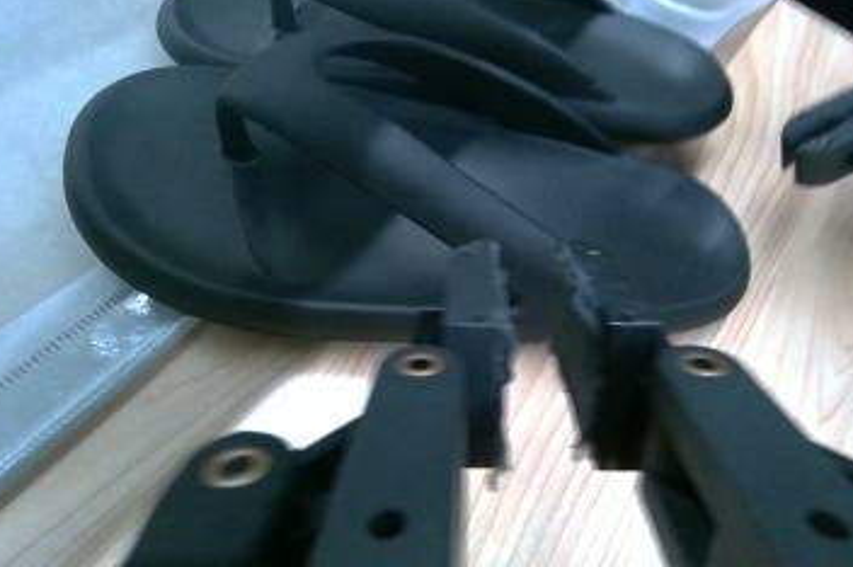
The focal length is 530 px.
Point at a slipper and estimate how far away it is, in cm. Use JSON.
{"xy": [279, 212], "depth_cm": 19.1}
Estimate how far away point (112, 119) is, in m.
0.192
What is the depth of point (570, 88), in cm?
24.1
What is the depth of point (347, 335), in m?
0.192
